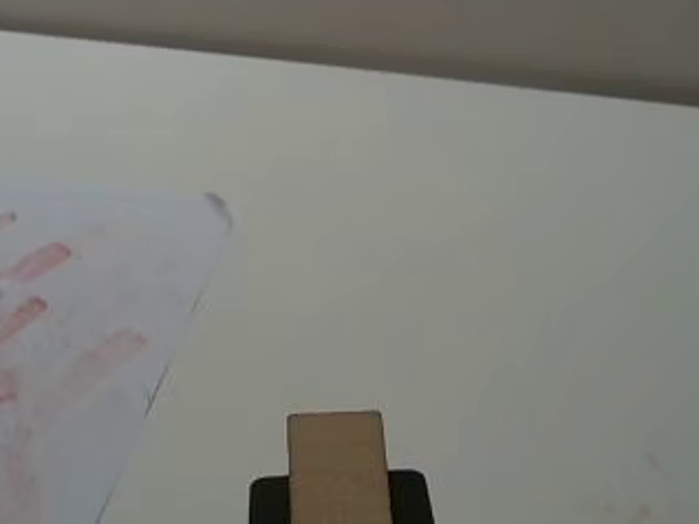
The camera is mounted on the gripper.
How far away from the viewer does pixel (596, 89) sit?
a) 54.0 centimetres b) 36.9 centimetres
b) 36.9 centimetres

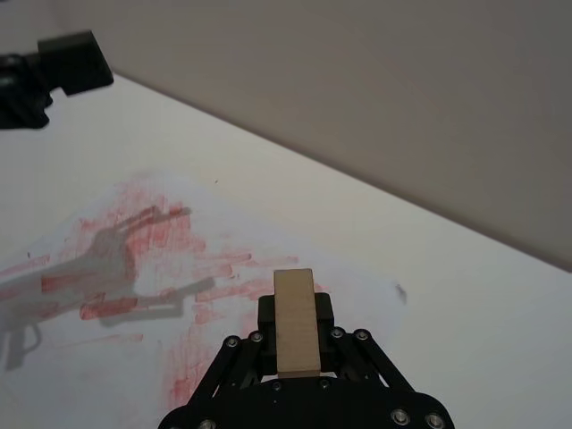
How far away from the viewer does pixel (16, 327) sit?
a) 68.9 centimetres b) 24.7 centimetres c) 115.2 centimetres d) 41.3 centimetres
b) 24.7 centimetres

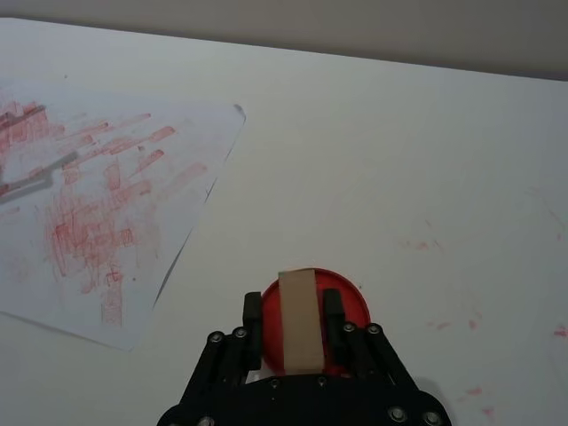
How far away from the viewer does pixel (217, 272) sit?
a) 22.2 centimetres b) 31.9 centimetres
a) 22.2 centimetres

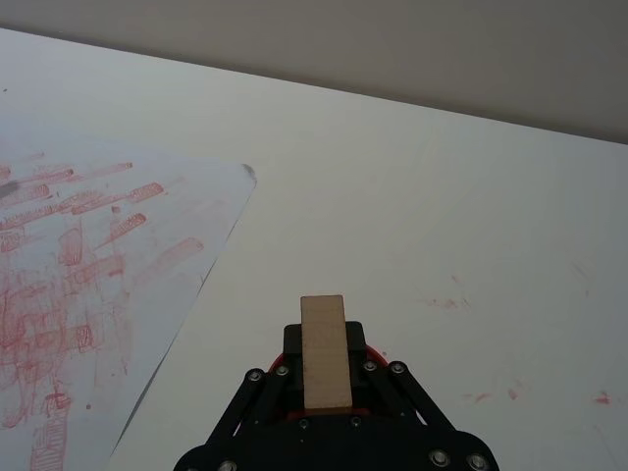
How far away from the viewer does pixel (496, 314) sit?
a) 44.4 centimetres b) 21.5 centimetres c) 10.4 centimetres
b) 21.5 centimetres

